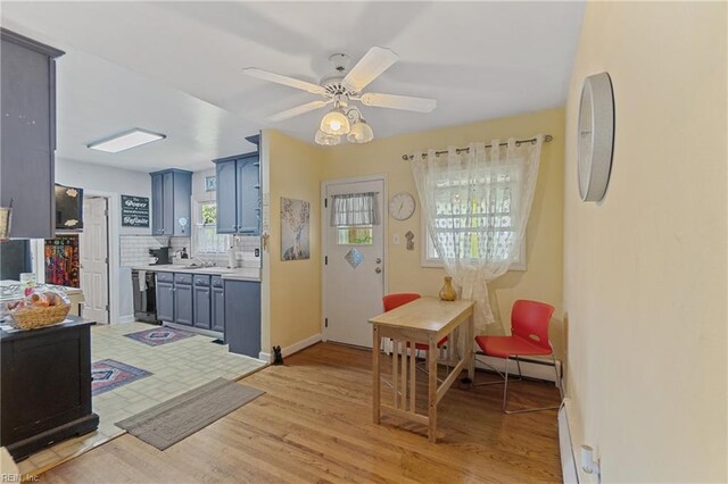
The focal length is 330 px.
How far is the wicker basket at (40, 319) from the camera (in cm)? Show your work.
Edges: (11, 320), (69, 313)
Real size ≈ 34.8 cm
Size in pixels = √((69 - 11)² + (320 - 313)²) = 58 px
Distance from the camera = focal length · real size / size in pixels = 330 · 34.8 / 58 = 198.0 cm
